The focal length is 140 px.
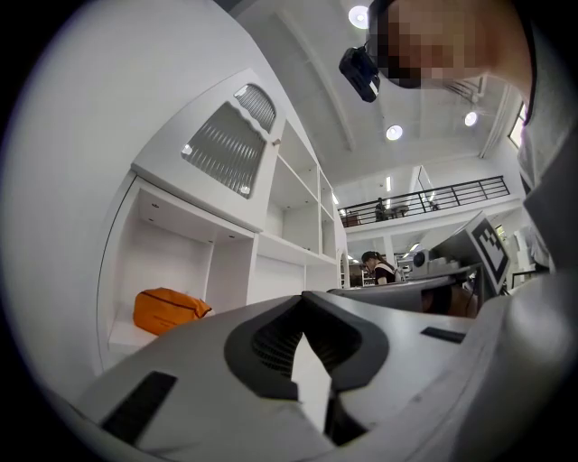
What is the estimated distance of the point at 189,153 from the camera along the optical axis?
0.206m

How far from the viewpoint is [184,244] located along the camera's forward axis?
1.164 ft

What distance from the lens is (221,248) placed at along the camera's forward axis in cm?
38.4

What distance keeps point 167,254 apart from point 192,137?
0.319 m

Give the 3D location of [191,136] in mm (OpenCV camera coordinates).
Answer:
(-212, -194, 207)

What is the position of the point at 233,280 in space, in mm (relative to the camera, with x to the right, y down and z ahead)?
(-152, 126, 316)

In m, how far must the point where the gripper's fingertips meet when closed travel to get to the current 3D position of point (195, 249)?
0.424

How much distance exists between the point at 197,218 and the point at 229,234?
8.5 centimetres

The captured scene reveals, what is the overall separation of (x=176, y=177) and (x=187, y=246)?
10.33 inches

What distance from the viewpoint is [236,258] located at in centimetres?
33.5

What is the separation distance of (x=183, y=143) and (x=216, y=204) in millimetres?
143

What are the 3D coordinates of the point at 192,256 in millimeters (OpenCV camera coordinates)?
(-321, 84, 371)

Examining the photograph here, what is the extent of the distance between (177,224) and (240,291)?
0.204 metres

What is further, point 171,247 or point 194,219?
point 171,247

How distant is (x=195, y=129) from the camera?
8.49 inches

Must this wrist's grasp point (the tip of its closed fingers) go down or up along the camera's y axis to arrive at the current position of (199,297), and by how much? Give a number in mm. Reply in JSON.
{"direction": "down", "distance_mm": 160}

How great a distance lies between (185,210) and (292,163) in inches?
27.87

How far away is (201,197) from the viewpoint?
22.5 cm

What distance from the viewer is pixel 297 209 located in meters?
0.763

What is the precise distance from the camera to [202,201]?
0.740 feet

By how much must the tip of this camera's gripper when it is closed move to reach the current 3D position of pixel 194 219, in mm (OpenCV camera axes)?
(-198, -74, 117)

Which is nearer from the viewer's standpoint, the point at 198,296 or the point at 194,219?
the point at 194,219

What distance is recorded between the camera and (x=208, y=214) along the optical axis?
23.6 cm
